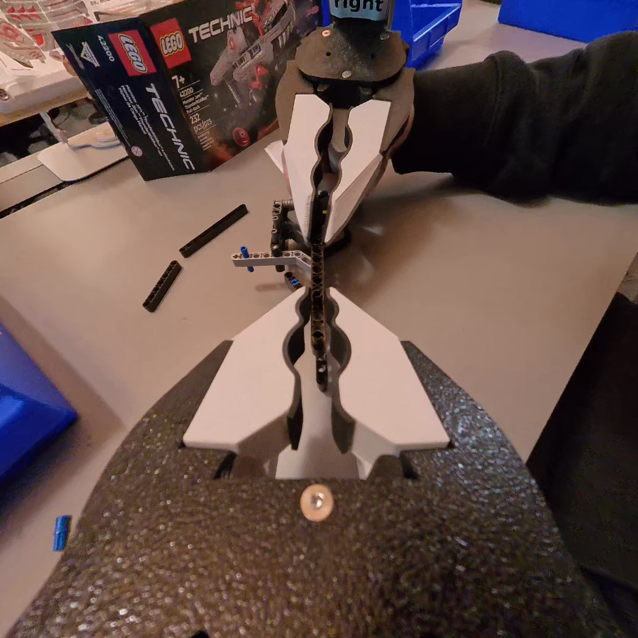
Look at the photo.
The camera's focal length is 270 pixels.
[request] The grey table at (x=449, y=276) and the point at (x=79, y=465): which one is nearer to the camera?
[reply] point at (x=79, y=465)
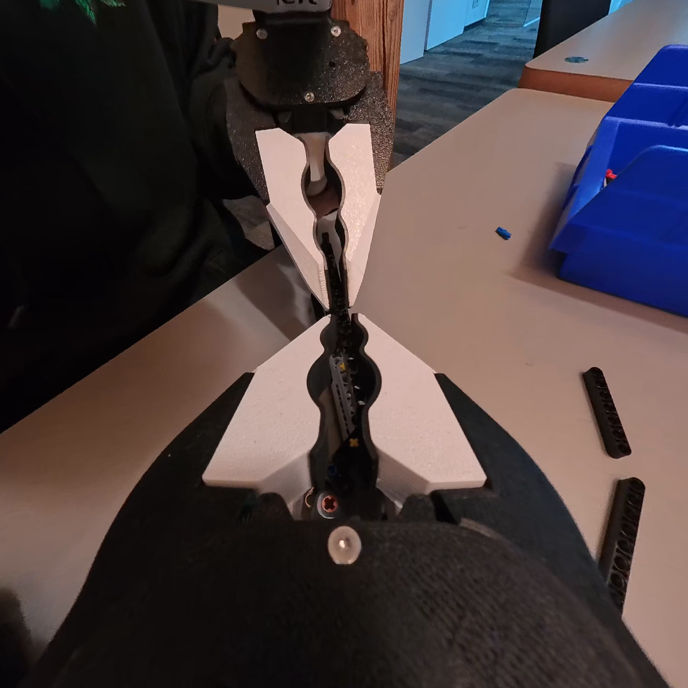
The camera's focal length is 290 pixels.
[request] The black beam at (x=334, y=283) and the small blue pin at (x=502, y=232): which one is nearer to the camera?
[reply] black beam
